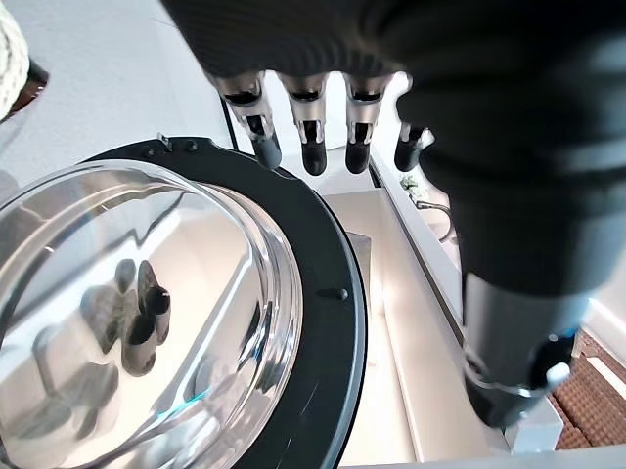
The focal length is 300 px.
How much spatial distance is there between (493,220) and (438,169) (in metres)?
0.015

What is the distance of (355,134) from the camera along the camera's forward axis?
0.177 metres

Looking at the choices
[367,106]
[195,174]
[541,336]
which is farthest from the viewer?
[195,174]

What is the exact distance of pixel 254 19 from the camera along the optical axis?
6.7 cm

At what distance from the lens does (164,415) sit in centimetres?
24.1

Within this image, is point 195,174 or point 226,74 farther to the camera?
point 195,174

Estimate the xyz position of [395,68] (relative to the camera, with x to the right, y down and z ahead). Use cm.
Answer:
(1.6, -3.9, 6.6)

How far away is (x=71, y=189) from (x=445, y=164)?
12.95 inches

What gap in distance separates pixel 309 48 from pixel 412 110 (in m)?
0.028

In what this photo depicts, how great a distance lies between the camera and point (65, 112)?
692 mm

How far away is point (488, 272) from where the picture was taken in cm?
6.7

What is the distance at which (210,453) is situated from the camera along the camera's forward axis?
0.712 feet

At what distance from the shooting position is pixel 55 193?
27.3 centimetres

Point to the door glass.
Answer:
[128, 322]

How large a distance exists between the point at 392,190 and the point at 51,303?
0.733 metres

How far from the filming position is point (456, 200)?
0.064 meters

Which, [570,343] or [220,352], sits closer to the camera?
[570,343]

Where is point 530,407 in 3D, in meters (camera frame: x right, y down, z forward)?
(0.056, 0.042, 0.082)
